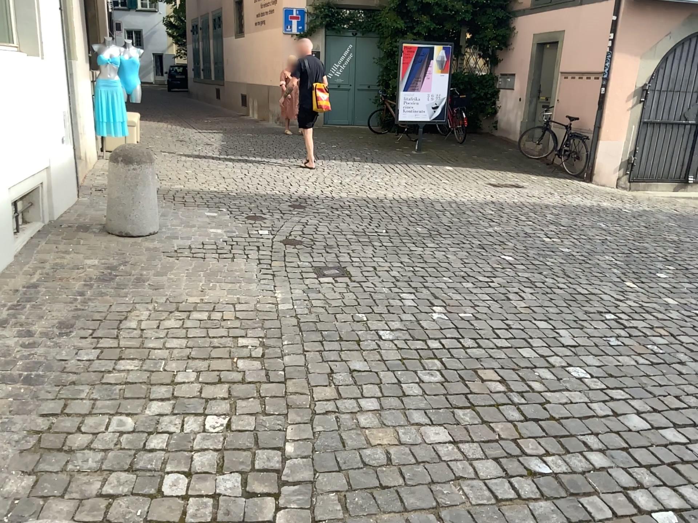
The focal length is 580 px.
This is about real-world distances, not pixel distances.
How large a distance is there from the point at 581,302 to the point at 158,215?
3321 mm

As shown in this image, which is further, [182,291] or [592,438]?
[182,291]

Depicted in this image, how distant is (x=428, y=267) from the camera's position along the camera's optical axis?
4.47 m

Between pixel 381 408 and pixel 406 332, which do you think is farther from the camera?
pixel 406 332

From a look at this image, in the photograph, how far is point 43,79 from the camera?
442 centimetres

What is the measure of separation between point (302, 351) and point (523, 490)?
126cm

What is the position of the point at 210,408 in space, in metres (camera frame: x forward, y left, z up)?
(2.38, 0.55, -0.60)

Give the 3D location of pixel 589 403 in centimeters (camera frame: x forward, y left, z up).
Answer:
(269, -114, -66)

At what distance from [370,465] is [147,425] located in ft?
2.86

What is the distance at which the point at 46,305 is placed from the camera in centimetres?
319

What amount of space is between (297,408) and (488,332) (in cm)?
139

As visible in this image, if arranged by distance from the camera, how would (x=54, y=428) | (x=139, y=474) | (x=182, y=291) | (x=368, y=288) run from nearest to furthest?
(x=139, y=474) → (x=54, y=428) → (x=182, y=291) → (x=368, y=288)

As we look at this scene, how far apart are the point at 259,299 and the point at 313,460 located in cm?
155

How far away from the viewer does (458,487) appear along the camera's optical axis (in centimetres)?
206

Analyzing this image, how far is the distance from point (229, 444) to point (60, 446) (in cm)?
59

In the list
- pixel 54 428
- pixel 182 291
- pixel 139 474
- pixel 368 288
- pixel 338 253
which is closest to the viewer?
pixel 139 474

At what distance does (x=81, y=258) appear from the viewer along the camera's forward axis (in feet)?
12.9

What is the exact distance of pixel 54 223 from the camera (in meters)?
4.66

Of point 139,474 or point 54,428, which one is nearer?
point 139,474

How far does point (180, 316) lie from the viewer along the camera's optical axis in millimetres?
3213

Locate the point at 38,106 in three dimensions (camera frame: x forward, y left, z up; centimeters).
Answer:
(431, 227, 116)

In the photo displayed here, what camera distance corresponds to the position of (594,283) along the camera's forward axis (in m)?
4.50

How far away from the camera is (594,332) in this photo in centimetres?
353
